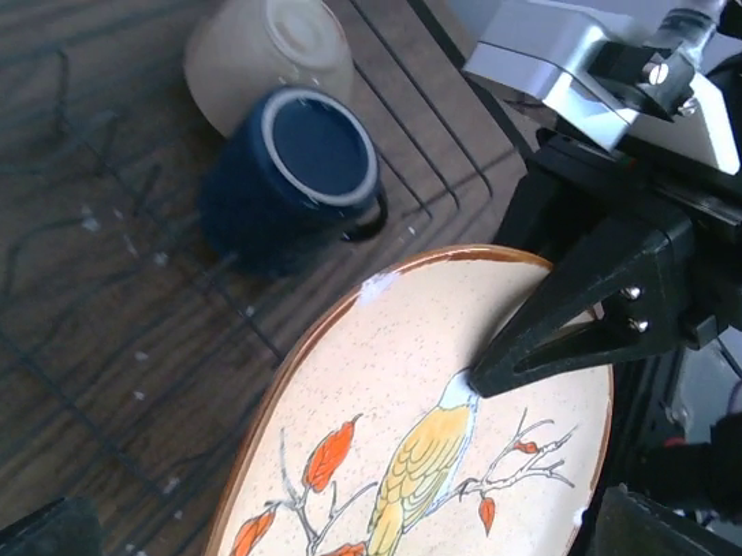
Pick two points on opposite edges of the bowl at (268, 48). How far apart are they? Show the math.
Physical size ≈ 10.6 cm
Opposite edges: (187, 80), (344, 35)
Size in pixels = √((344 - 187)² + (80 - 35)²) = 163 px
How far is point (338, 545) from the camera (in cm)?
18.7
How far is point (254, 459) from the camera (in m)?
0.144
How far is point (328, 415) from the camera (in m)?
0.162
